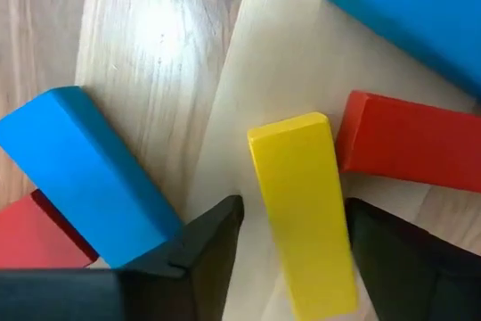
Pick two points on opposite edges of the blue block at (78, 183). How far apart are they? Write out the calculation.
Actual size ≈ 2.6 cm
Edges: (55, 205), (123, 144)
Size in pixels = √((123 − 55)² + (205 − 144)²) = 91 px
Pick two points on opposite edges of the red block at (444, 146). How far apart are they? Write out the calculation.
Actual size ≈ 2.3 cm
Edges: (438, 184), (450, 111)
Size in pixels = √((450 − 438)² + (184 − 111)²) = 74 px
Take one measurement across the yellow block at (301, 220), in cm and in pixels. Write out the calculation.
Actual size ≈ 2.2 cm
Edges: (273, 228), (343, 209)
Size in pixels = √((343 − 273)² + (228 − 209)²) = 73 px
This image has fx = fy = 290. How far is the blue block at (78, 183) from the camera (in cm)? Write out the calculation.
Distance = focal length × actual size ÷ size in pixels = 290 × 2.6 ÷ 91 = 8.3 cm
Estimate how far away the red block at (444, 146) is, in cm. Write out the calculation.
Distance = focal length × actual size ÷ size in pixels = 290 × 2.3 ÷ 74 = 9.0 cm
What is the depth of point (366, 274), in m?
0.085
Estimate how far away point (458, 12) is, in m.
0.073
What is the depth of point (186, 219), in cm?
10.5
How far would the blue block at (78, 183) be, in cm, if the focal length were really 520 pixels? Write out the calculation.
Distance = focal length × actual size ÷ size in pixels = 520 × 2.6 ÷ 91 = 14.9 cm
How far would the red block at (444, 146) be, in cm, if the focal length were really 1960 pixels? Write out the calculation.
Distance = focal length × actual size ÷ size in pixels = 1960 × 2.3 ÷ 74 = 60.9 cm
